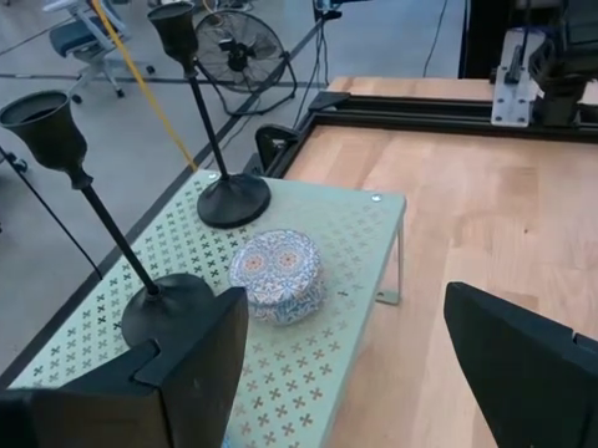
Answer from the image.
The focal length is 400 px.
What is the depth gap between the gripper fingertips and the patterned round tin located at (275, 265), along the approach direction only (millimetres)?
149 millimetres
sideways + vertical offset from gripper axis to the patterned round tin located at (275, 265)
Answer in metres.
left by 0.031 metres; down by 0.060 metres
